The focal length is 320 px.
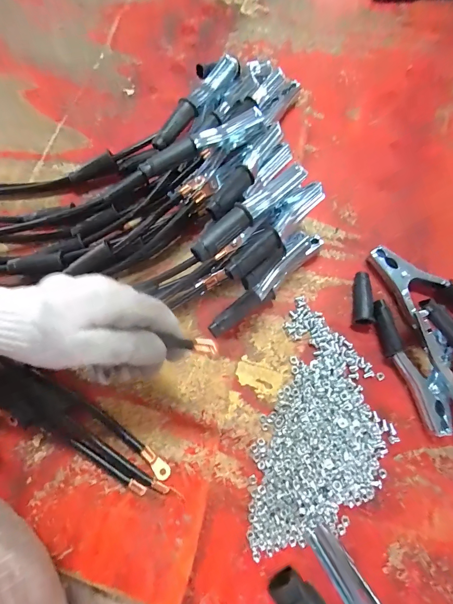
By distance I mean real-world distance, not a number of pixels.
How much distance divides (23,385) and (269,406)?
0.868ft

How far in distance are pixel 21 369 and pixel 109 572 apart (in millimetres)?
215

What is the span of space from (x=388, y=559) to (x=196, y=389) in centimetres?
24.4

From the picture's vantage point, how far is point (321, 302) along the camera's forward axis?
376 millimetres

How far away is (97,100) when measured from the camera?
0.48m

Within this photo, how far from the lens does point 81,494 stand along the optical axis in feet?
1.04

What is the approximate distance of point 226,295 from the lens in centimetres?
38.0

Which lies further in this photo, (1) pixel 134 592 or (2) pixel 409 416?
(2) pixel 409 416

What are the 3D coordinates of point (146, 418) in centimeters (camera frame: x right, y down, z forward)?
(-8.5, 12.4, 33.7)

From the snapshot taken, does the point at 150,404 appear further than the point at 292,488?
Yes

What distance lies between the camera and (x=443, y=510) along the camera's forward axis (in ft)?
1.02

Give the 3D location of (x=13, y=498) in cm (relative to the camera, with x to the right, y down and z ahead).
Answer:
(-21.2, 19.5, 31.5)

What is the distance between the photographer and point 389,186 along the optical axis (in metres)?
0.43

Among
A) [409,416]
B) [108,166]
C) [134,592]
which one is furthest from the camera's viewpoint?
[108,166]

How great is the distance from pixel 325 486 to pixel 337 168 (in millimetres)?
390

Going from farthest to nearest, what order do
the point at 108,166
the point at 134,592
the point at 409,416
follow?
the point at 108,166, the point at 409,416, the point at 134,592

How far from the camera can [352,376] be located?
34.5cm

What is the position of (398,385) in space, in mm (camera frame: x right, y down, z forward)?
(188, 91, 347)

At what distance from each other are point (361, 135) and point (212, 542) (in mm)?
539

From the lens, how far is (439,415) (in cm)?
31.9

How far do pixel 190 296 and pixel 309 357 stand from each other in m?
0.15

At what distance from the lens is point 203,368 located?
354 mm
